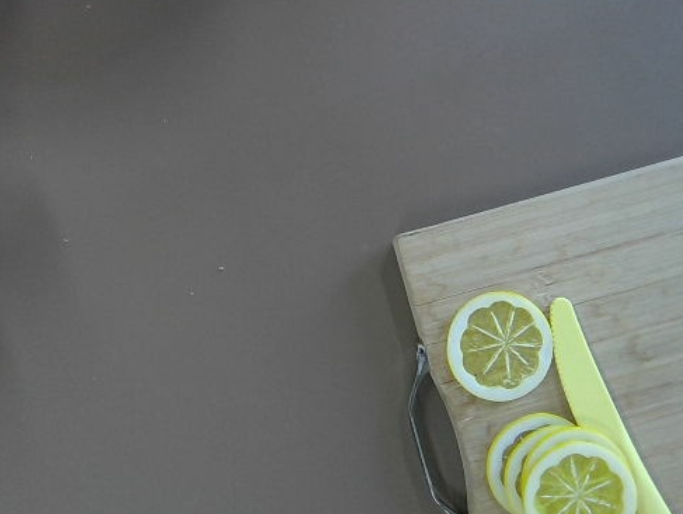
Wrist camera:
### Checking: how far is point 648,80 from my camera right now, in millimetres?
394 millimetres.

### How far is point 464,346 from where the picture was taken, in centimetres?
36.3 centimetres.

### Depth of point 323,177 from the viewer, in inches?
14.9 inches.

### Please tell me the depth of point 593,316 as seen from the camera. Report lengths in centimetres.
37.3 centimetres.

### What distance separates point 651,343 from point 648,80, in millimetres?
154 millimetres.

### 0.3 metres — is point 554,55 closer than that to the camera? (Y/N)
N.

